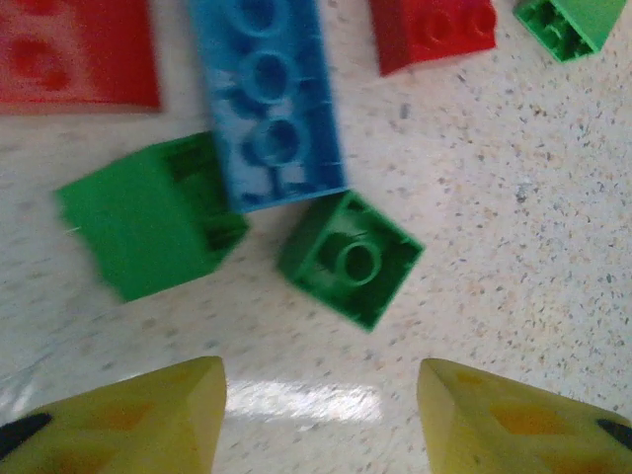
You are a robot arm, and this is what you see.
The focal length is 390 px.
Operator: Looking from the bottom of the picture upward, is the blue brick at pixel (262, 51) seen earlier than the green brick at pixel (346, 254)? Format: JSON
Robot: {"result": "no"}
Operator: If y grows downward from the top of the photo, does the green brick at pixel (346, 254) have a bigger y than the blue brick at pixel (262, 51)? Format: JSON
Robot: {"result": "yes"}
